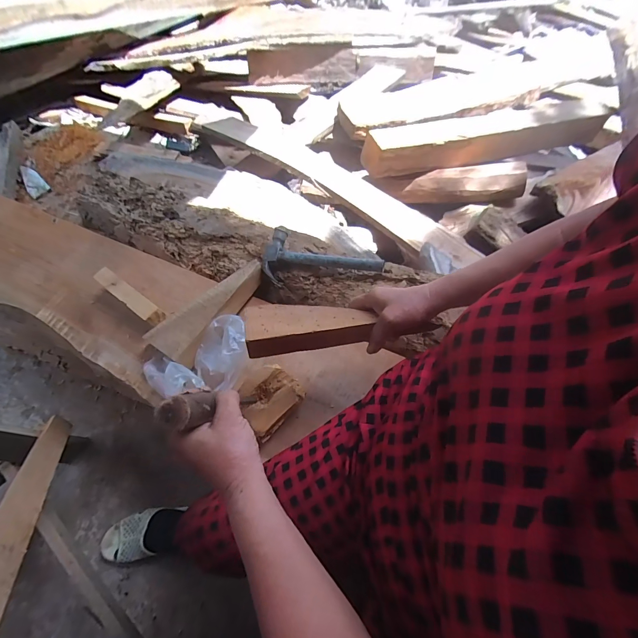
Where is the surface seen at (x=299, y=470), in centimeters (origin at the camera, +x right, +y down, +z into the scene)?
(-2.4, 18.6, 41.2)

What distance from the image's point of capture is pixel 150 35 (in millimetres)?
2116

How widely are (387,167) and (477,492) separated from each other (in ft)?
3.347

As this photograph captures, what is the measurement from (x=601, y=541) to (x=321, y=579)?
192 millimetres

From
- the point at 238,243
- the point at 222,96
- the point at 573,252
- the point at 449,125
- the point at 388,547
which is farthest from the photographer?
the point at 222,96

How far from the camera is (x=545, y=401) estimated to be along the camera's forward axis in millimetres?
176

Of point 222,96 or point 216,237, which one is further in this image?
point 222,96

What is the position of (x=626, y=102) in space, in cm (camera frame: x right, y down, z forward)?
(102.6, -72.5, 112.5)

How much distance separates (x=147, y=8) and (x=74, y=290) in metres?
2.131

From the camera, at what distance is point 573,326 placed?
0.183 meters

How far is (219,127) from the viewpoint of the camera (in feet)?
3.961

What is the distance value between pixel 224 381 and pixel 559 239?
517mm

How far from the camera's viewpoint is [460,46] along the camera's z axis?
1.816m

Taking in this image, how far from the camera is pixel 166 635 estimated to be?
72.7cm

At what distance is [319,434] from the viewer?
43.8 centimetres

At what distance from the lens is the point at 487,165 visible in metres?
1.076

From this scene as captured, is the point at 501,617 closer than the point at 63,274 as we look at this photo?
Yes

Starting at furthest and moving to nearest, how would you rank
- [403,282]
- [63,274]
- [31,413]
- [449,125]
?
[449,125]
[31,413]
[63,274]
[403,282]

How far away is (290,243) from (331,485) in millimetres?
492

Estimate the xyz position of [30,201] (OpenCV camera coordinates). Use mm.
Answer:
(-1190, -486, 1388)

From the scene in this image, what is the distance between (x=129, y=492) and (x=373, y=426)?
0.761 meters

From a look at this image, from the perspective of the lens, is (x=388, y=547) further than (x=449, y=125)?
No

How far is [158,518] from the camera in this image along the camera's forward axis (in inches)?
30.10
